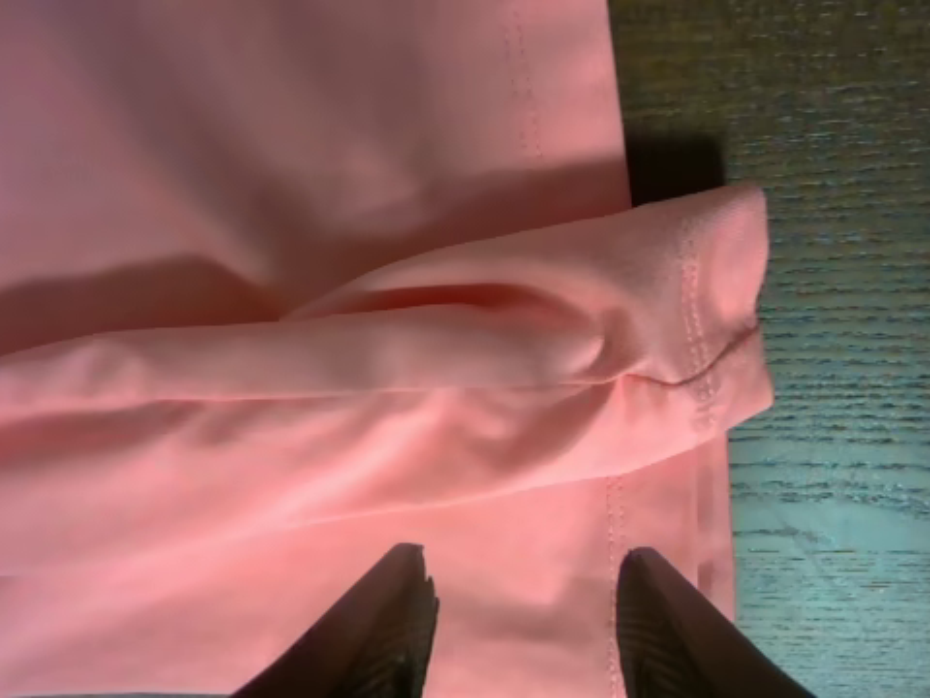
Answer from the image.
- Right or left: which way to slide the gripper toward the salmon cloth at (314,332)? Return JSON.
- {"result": "left"}
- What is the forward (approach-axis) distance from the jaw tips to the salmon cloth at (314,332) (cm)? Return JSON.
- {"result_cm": 4.3}
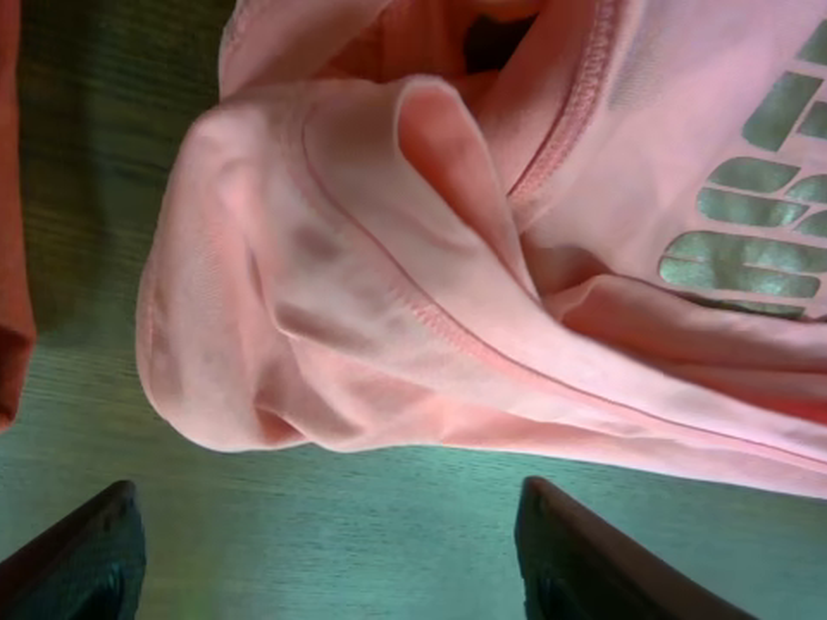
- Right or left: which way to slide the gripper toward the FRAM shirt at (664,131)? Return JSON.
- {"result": "right"}
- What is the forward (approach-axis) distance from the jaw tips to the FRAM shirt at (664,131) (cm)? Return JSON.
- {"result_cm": 7.4}
